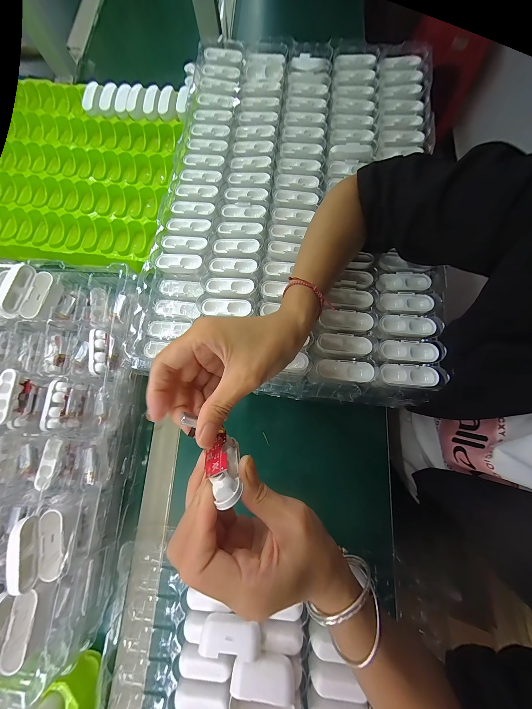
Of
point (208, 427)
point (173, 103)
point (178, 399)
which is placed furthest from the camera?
point (173, 103)

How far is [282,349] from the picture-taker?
17.6 cm

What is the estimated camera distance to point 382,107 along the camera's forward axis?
364mm

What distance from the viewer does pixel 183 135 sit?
36.1 centimetres

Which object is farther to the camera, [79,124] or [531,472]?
[79,124]

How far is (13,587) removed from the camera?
0.214 meters

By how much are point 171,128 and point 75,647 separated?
2.571ft

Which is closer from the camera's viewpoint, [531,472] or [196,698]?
[531,472]

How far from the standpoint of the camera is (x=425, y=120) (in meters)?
0.346

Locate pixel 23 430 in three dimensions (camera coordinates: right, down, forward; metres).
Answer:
(-0.304, 0.095, 0.283)

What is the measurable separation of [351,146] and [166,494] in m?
0.588

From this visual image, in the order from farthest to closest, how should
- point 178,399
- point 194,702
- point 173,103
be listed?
point 173,103 → point 194,702 → point 178,399

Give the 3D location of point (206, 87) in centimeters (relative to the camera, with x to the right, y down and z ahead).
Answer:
(-10.1, -45.1, 38.1)

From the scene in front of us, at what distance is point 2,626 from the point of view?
0.220 m

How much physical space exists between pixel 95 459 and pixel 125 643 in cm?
22.5

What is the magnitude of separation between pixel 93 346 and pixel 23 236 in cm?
32.1

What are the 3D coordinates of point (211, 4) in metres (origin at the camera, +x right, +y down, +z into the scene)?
(-0.098, -0.622, 0.402)

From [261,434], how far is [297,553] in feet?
0.602

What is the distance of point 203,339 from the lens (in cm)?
16.6

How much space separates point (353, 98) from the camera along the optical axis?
372mm

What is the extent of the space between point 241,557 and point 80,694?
1.158 feet

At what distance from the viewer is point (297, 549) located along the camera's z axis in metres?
0.149

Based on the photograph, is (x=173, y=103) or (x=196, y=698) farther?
(x=173, y=103)
